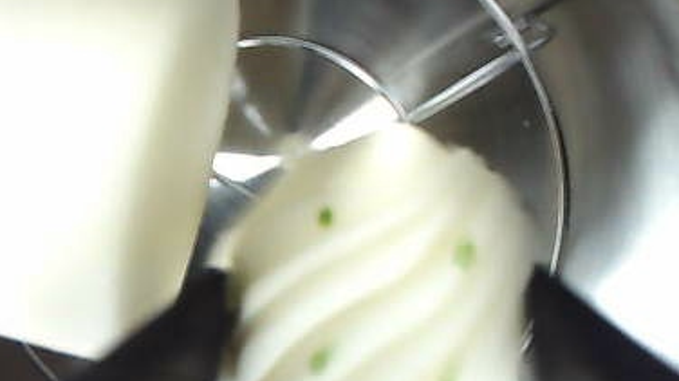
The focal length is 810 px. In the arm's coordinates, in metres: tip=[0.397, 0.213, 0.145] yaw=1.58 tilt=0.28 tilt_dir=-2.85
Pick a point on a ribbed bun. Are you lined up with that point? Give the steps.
Ribbed bun: at (380, 343)
Spot straight below the gripper: (382, 293)
Offset right in the image ≈ 0.000 m
Offset up in the image ≈ -0.002 m
Image right, in the arm's axes = (cos(yaw), sin(yaw)) = (cos(1.58), sin(1.58)) = (-0.009, 1.000)
Image up, in the arm's axes = (-sin(yaw), cos(yaw)) = (-1.000, -0.009)
Move = offset right × image right + offset up × image up = 0.000 × (-0.009, 1.000) + (-0.002) × (-1.000, -0.009) = (0.002, 0.000) m
New position = tip + move = (0.397, 0.213) + (0.002, 0.000) = (0.399, 0.213) m
Distance to move = √(0.002² + 0.000²) = 0.002 m
Lined up (within 0.02 m)? 0.002 < 0.02, so yes
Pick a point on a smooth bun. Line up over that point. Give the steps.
Smooth bun: at (53, 138)
Spot straight below the gripper: (382, 293)
Offset right in the image ≈ -0.042 m
Offset up in the image ≈ 0.025 m
Image right, in the arm's axes = (cos(yaw), sin(yaw)) = (cos(1.58), sin(1.58)) = (-0.009, 1.000)
Image up, in the arm's axes = (-sin(yaw), cos(yaw)) = (-1.000, -0.009)
Move = offset right × image right + offset up × image up = -0.042 × (-0.009, 1.000) + 0.025 × (-1.000, -0.009) = (-0.025, -0.042) m
New position = tip + move = (0.397, 0.213) + (-0.025, -0.042) = (0.372, 0.171) m
Distance to move = √((-0.025)² + (-0.042)²) = 0.049 m
Lined up to begin with (within 0.02 m)? 0.049 ≥ 0.02, so no
